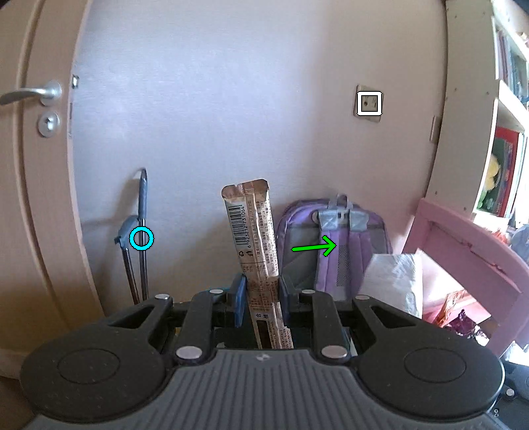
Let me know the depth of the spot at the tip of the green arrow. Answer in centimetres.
55.3 centimetres
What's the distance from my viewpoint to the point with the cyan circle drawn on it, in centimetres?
54.8 centimetres
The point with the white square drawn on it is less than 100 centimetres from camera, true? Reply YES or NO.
YES
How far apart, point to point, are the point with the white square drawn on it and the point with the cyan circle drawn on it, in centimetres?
66.1 centimetres
